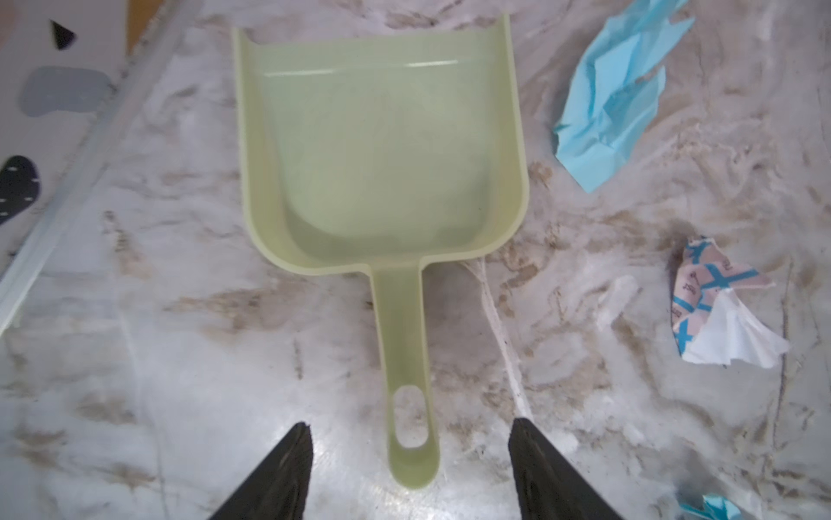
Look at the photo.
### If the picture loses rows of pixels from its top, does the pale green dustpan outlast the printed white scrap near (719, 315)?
No

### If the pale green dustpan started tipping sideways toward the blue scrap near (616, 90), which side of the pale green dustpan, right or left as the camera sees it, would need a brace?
Right

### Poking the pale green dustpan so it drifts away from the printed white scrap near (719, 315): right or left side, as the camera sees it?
Right

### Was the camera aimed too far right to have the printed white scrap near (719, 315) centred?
No

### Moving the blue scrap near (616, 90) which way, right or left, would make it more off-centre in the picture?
Right

